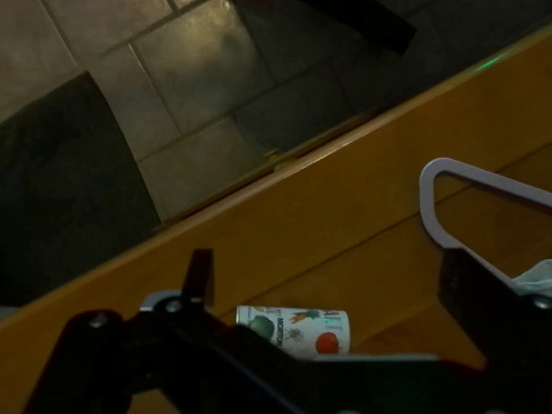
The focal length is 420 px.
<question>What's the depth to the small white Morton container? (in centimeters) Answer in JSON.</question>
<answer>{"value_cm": 32.5}</answer>
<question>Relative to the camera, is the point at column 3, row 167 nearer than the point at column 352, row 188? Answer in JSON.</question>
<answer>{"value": false}</answer>
